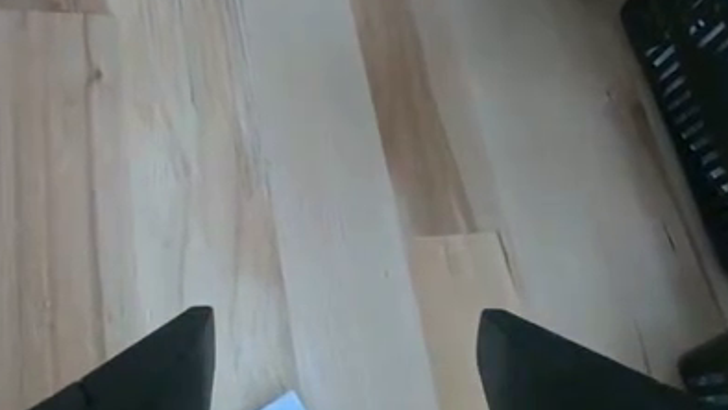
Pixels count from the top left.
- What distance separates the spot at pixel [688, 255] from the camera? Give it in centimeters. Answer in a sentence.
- From where the picture was taken, the spot at pixel [688, 255] is about 25.3 centimeters away.
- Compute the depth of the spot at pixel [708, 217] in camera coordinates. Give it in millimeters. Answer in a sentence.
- The spot at pixel [708, 217] has a depth from the camera of 256 millimeters.
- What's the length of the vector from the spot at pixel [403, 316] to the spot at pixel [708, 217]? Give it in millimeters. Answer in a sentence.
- Going straight from the spot at pixel [403, 316] to the spot at pixel [708, 217] covers 142 millimeters.
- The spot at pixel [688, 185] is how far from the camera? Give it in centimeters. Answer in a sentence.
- The spot at pixel [688, 185] has a depth from the camera of 27.0 centimeters.
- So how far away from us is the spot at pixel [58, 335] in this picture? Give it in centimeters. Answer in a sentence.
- Along the camera's viewing axis, the spot at pixel [58, 335] is 15.0 centimeters out.
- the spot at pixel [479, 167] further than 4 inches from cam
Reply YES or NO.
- YES.
